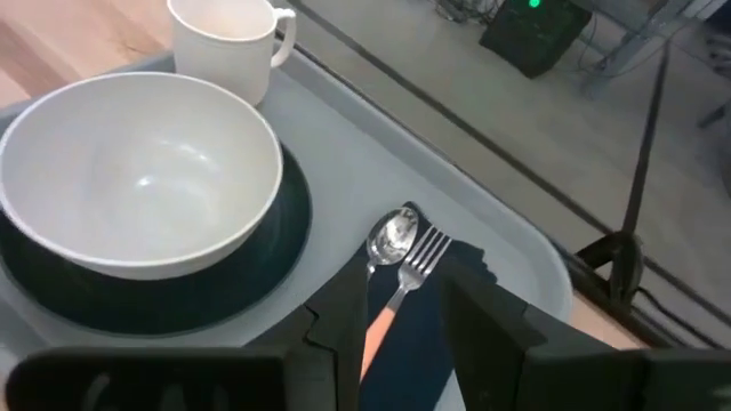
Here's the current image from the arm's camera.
<question>From where this photo was taken, how far away is the surface at (x=258, y=329)?
(A) 0.26 m
(B) 0.12 m</question>
<answer>A</answer>
<question>From where this photo was taken, how far away is the surface at (x=524, y=207)?
(A) 1.66 m
(B) 0.81 m</question>
<answer>A</answer>
<question>From where this photo was taken, how far away is the surface at (x=450, y=81)?
(A) 3.26 m
(B) 2.04 m
(C) 5.22 m</question>
<answer>B</answer>
<question>From where this photo was taken, how far away is the surface at (x=506, y=222)?
(A) 0.38 m
(B) 0.19 m</question>
<answer>A</answer>
<question>From where this photo was taken, how far away is the surface at (x=458, y=49)?
(A) 3.29 m
(B) 4.78 m
(C) 2.26 m</question>
<answer>C</answer>
<question>From where this photo was taken, how far away is the surface at (x=596, y=312)?
(A) 1.27 m
(B) 0.37 m
(C) 0.69 m</question>
<answer>B</answer>
<question>Has the surface at (x=600, y=127) got more than 3.6 m of space between it and the camera?
(A) No
(B) Yes</question>
<answer>A</answer>
<question>Estimate the real-world distance between the surface at (x=458, y=49) and the surface at (x=524, y=207).
(A) 2.86 m
(B) 1.15 m
(C) 1.81 m
(D) 4.51 m</question>
<answer>B</answer>
